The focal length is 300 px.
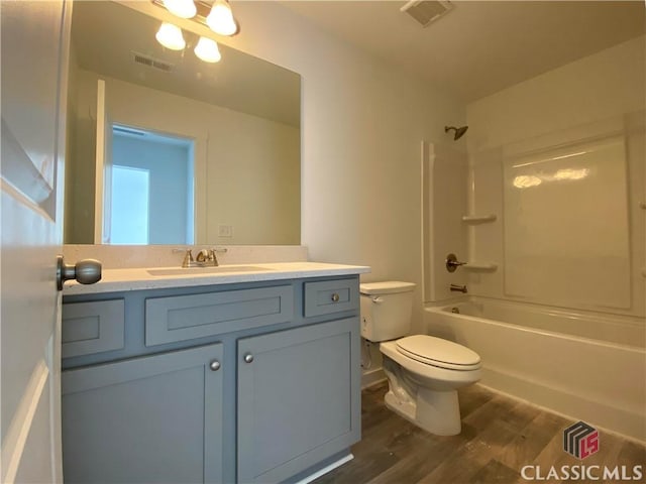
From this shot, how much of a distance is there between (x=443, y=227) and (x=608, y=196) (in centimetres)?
107

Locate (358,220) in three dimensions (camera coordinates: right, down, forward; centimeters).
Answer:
(24, -15, 199)

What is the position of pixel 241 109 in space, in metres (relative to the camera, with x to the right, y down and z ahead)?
(-0.44, -0.72, 1.60)

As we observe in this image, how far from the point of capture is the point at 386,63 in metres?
2.17

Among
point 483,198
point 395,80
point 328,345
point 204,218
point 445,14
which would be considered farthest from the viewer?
point 483,198

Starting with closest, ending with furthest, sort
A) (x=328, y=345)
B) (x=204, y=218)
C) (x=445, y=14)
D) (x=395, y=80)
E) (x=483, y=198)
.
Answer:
(x=328, y=345)
(x=204, y=218)
(x=445, y=14)
(x=395, y=80)
(x=483, y=198)

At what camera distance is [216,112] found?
5.01 feet

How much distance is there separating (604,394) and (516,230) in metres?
1.31

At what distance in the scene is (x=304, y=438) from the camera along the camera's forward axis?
1.14m

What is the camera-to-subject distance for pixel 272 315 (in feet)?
3.51

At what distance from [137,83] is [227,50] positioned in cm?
49

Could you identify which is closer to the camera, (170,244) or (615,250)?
(170,244)

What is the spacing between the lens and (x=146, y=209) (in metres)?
1.31

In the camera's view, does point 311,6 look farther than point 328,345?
Yes

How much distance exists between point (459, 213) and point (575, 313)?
43.8 inches

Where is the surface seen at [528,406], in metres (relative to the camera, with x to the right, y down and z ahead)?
(1.23, 0.99, 1.78)

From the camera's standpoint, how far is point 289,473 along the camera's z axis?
1096 millimetres

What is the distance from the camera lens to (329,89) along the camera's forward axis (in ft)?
6.14

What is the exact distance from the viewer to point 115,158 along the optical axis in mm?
1241

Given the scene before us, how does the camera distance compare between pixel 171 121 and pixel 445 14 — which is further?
pixel 445 14

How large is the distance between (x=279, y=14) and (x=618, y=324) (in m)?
2.90

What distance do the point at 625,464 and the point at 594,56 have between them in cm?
252

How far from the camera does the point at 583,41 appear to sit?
200cm
